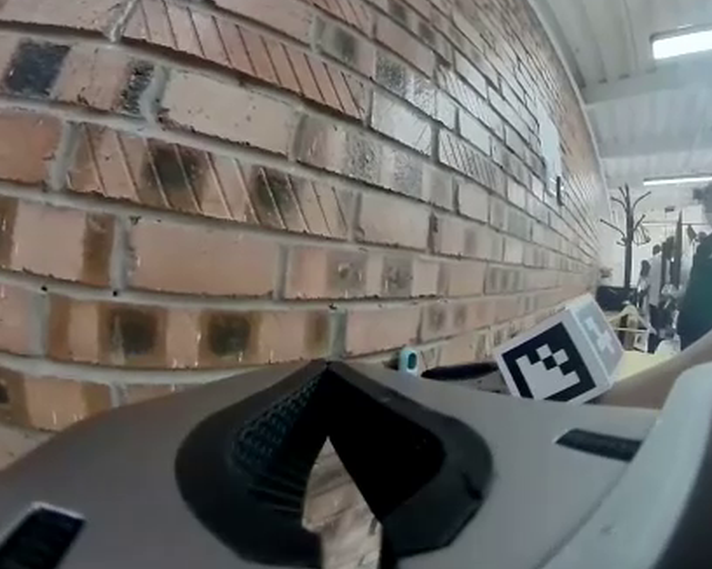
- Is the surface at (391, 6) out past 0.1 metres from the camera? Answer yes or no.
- Yes
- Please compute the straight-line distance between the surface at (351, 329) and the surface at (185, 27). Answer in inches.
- 12.5 inches
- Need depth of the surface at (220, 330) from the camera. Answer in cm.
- 19.4 centimetres
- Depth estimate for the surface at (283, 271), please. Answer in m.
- 0.218 metres
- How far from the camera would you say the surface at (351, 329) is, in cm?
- 27.4 centimetres
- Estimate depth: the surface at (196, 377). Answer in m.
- 0.188 metres
